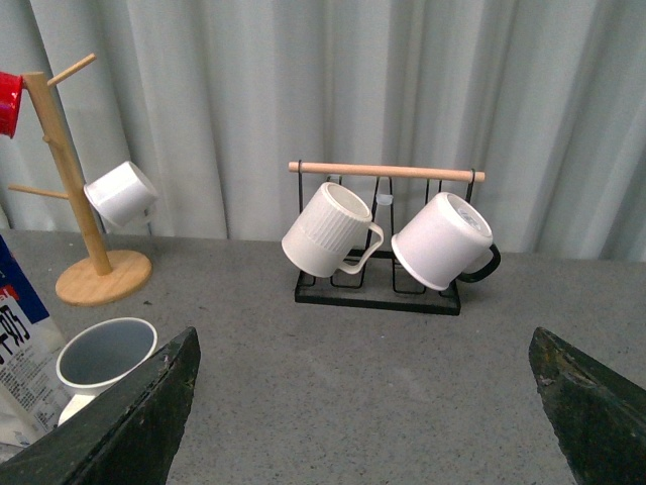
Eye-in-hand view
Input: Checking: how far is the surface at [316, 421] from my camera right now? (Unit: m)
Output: From the lens, the surface at [316, 421] is about 0.397 m away.
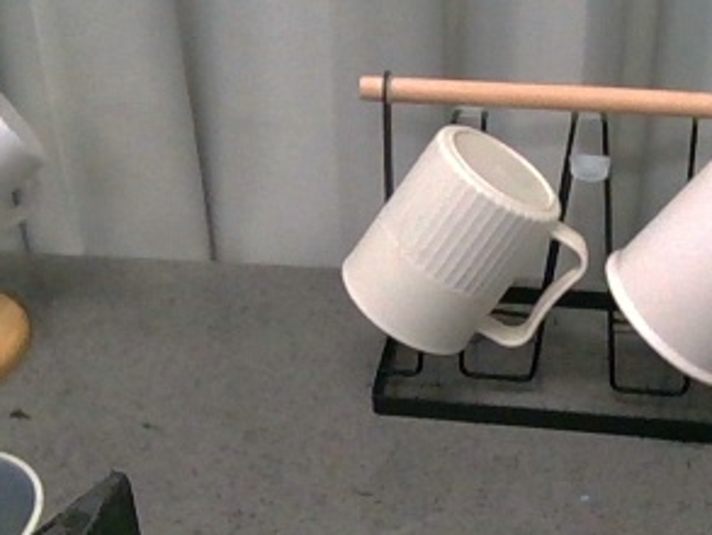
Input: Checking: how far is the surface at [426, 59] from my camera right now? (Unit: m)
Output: From the lens, the surface at [426, 59] is about 0.634 m away.
